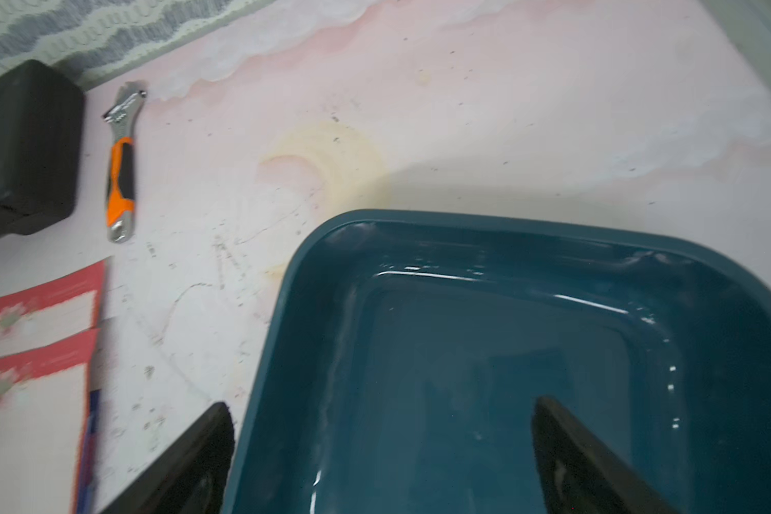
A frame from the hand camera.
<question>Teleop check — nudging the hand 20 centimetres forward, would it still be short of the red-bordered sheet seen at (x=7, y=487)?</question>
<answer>No.</answer>
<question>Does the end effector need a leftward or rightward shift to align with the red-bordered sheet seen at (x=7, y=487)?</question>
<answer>To line up with the red-bordered sheet seen at (x=7, y=487), the gripper must shift left.</answer>
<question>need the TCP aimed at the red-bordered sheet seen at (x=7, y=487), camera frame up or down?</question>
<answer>Pointing the TCP at the red-bordered sheet seen at (x=7, y=487) means moving it in the image down.</answer>
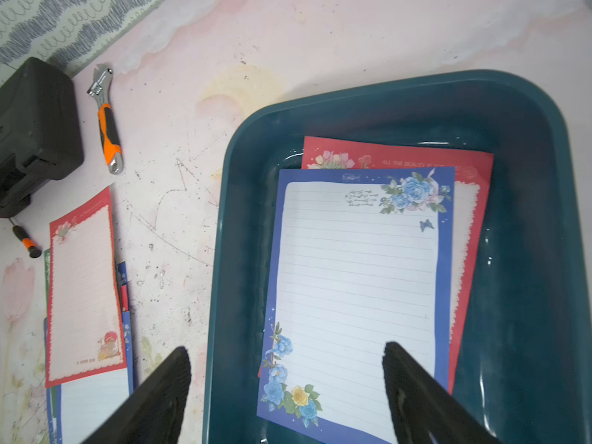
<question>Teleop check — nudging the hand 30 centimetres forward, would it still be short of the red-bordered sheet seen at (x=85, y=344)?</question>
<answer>No.</answer>
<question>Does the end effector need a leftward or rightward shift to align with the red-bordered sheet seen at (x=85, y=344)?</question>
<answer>To line up with the red-bordered sheet seen at (x=85, y=344), the gripper must shift left.</answer>
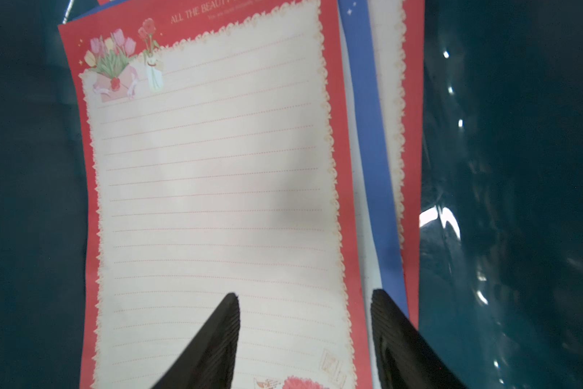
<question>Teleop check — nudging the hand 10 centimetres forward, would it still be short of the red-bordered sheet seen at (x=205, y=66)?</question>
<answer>No.</answer>
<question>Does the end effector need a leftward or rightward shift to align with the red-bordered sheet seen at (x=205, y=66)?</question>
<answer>To line up with the red-bordered sheet seen at (x=205, y=66), the gripper must shift left.</answer>
